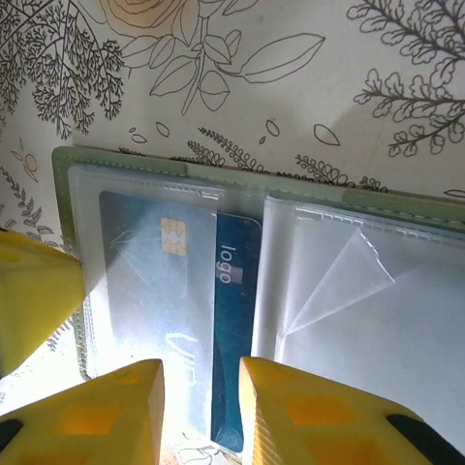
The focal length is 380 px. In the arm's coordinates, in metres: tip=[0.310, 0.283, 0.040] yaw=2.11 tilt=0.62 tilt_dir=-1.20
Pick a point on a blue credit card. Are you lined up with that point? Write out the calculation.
Blue credit card: at (233, 320)
Where the gripper would land if lowered straight down: (244, 333)
Error right in the picture ≈ -0.003 m
Error up in the picture ≈ 0.004 m
Picture right, in the arm's axes = (cos(yaw), sin(yaw)) = (cos(2.11), sin(2.11)) = (-0.513, 0.858)
Picture up, in the arm's axes = (-sin(yaw), cos(yaw)) = (-0.858, -0.513)
Move = error right × picture right + error up × picture up = -0.003 × (-0.513, 0.858) + 0.004 × (-0.858, -0.513) = (-0.002, -0.005) m
Goal = tip + move = (0.310, 0.283) + (-0.002, -0.005) = (0.308, 0.278) m
Length of the move = √((-0.002)² + (-0.005)²) = 0.005 m
Lined up (within 0.02 m)? 0.005 < 0.02, so yes
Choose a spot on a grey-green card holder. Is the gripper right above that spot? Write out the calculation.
Grey-green card holder: at (65, 173)
Where the gripper would land if lowered straight down: (244, 333)
Error right in the picture ≈ -0.079 m
Error up in the picture ≈ 0.039 m
Picture right, in the arm's axes = (cos(yaw), sin(yaw)) = (cos(2.11), sin(2.11)) = (-0.513, 0.858)
Picture up, in the arm's axes = (-sin(yaw), cos(yaw)) = (-0.858, -0.513)
Move = error right × picture right + error up × picture up = -0.079 × (-0.513, 0.858) + 0.039 × (-0.858, -0.513) = (0.007, -0.088) m
Goal = tip + move = (0.310, 0.283) + (0.007, -0.088) = (0.317, 0.195) m
Length of the move = √(0.007² + (-0.088)²) = 0.088 m
Lined up (within 0.02 m)? 0.088 ≥ 0.02, so no
